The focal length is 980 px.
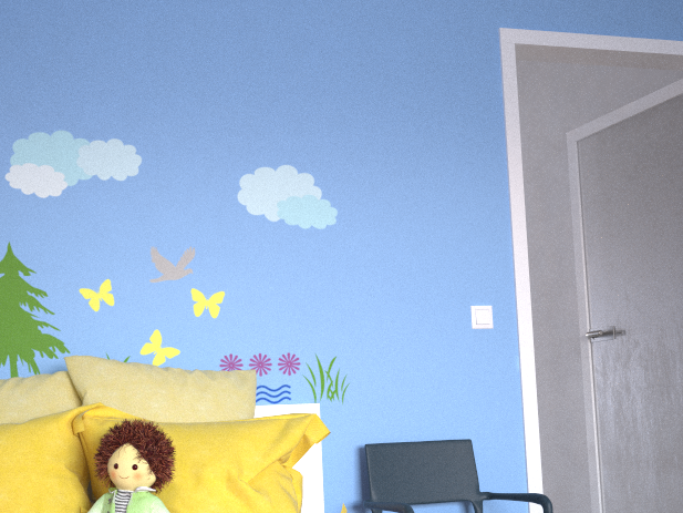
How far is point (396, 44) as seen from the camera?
138 inches

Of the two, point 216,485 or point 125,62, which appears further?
point 125,62

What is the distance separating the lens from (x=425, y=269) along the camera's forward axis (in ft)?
11.1

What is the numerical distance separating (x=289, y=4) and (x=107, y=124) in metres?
0.76

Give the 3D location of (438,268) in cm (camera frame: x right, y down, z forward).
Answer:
(33, 4, 342)

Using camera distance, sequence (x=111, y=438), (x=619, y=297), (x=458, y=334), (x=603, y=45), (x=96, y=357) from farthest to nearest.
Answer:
(x=619, y=297)
(x=603, y=45)
(x=458, y=334)
(x=96, y=357)
(x=111, y=438)

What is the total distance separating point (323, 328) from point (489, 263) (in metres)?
0.66

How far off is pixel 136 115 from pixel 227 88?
1.05 feet

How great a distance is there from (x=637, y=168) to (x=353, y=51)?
1.60 metres

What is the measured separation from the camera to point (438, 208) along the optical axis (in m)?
3.45

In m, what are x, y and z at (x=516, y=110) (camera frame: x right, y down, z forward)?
(0.62, -0.52, 3.61)

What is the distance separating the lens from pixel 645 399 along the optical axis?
4.29 meters

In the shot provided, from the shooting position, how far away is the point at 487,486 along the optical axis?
334cm

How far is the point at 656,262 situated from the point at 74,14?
258 cm

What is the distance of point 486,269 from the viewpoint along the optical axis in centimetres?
348

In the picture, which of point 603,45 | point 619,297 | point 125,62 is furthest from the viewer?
point 619,297

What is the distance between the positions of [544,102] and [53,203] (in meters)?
3.16

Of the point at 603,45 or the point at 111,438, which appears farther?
the point at 603,45

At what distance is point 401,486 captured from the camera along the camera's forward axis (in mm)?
3148

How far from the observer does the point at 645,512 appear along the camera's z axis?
4.26m

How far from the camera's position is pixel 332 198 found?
3328 mm

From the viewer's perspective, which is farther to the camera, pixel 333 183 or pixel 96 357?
pixel 333 183

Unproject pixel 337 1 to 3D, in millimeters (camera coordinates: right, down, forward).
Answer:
(-19, -872, 3456)
